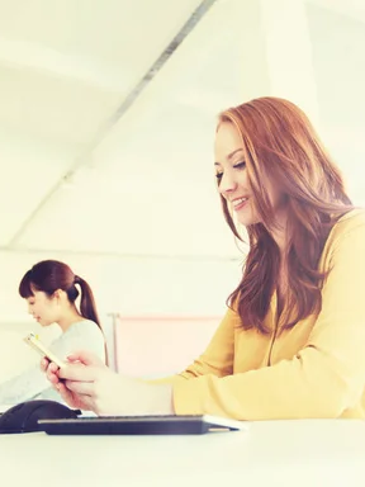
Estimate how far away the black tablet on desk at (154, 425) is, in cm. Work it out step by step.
Endpoints: (39, 428), (241, 424)
Real span: about 21.6 cm
Span in the image = sqrt((241 - 39)^2 + (428 - 424)^2) = 202 px
Focal length: about 550 px
Depth = focal length * real span / span in the image = 550 * 21.6 / 202 = 58.8 cm
